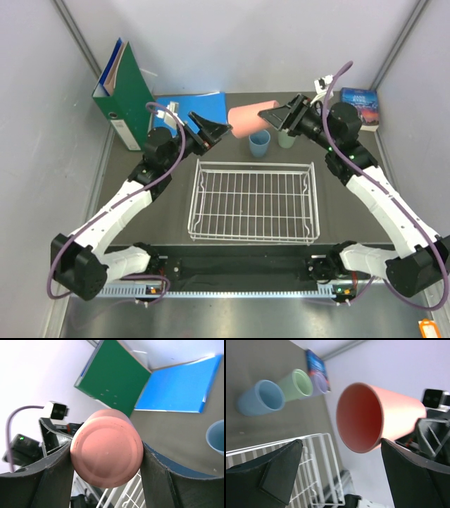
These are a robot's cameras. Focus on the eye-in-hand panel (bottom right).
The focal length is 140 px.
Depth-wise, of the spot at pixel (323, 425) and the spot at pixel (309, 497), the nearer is the spot at pixel (309, 497).
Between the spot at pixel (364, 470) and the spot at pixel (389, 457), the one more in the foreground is the spot at pixel (389, 457).
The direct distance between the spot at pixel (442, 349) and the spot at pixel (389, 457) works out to 758mm.
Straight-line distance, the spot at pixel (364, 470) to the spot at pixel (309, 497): 397mm.
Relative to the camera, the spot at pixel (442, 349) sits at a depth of 621mm.
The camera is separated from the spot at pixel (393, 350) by 702mm.
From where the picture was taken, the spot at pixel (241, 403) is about 342mm away.
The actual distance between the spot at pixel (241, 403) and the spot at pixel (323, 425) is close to 422mm.
